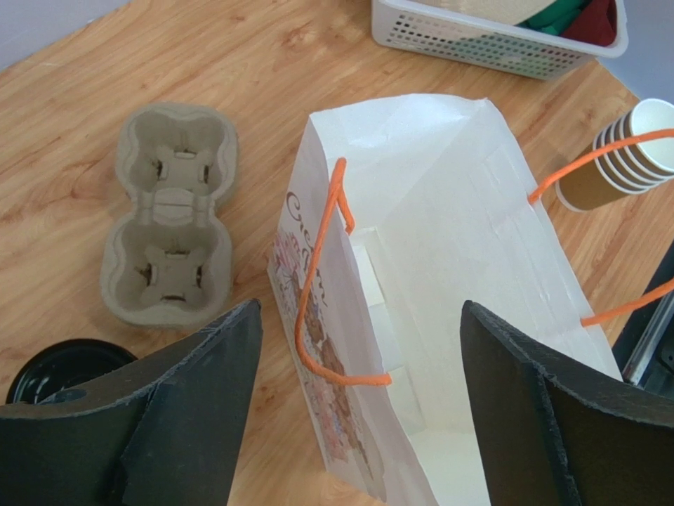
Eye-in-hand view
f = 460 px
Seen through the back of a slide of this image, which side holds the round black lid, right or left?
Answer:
Right.
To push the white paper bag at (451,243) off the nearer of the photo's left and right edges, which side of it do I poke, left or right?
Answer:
Left.
